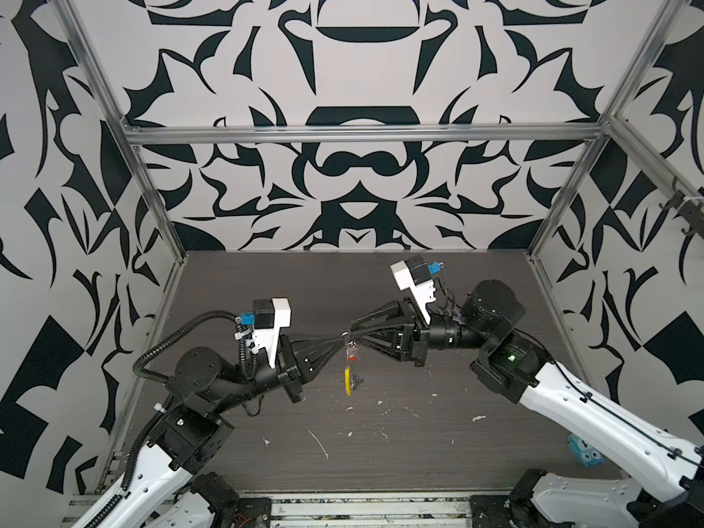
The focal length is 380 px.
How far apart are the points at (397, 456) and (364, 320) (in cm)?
44.2
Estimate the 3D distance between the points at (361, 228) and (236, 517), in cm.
84.5
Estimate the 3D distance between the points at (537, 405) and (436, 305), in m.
0.186
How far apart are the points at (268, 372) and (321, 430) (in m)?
0.413
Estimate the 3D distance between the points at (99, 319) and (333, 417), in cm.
59.7
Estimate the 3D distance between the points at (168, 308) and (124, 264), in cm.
19.4
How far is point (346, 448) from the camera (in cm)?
85.0
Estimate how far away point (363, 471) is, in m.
0.822
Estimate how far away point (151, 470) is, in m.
0.462
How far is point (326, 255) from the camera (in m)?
1.242
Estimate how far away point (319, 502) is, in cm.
78.5
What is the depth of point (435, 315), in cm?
54.3
